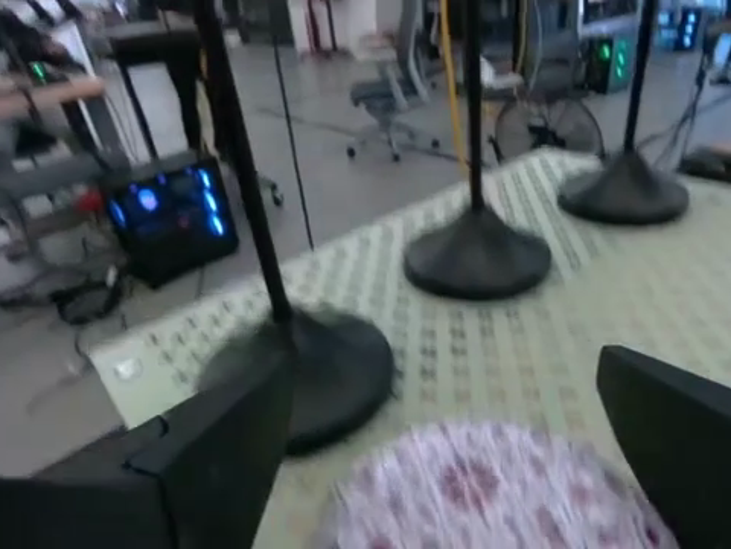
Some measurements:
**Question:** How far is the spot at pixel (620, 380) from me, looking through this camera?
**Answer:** 9.5 centimetres.

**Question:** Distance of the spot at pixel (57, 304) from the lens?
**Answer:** I'd estimate 223.7 centimetres.

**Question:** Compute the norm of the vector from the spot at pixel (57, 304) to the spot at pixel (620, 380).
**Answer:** It comes to 256.2 centimetres.

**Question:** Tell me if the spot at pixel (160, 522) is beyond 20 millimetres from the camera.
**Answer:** yes

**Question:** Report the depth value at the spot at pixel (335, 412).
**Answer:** Depth: 14.8 centimetres.

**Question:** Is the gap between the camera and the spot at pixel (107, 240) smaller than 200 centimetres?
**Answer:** no

